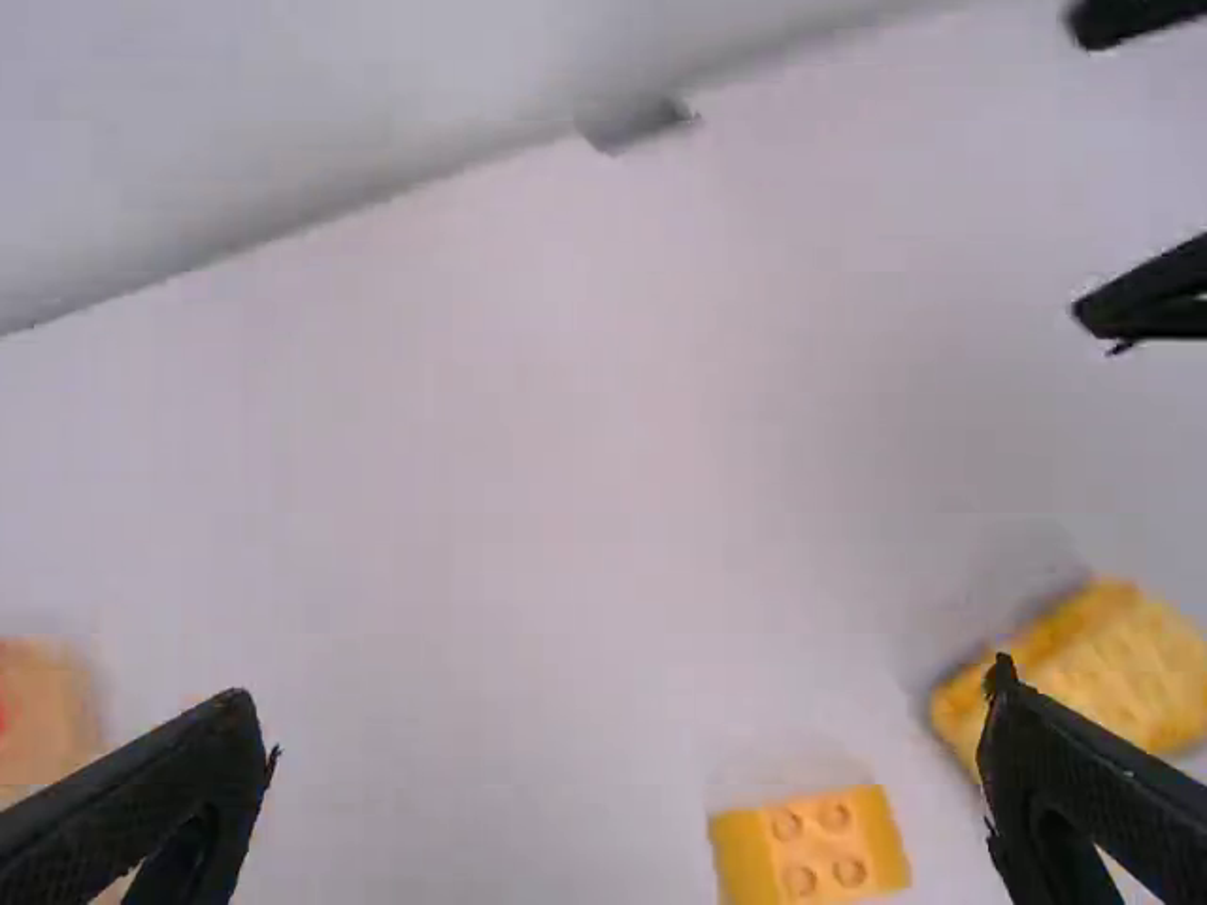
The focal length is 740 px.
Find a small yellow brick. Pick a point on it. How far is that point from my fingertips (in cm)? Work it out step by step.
Where the fingertips would meet: at (623, 726), depth: about 9.5 cm
Small yellow brick: at (810, 849), depth: about 23.7 cm
Forward = object depth - fingertip depth = 23.7 - 9.5 = 14.2 cm
Right of the fingertips: about 6.1 cm
Down from the fingertips: about 9.2 cm
Straight-line distance = sqrt(forward^2 + right^2 + down^2) = sqrt(14.2^2 + 6.1^2 + 9.2^2) = 18.0 cm
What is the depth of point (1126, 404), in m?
0.341
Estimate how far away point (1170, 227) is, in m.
0.396
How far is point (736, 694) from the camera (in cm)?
28.1
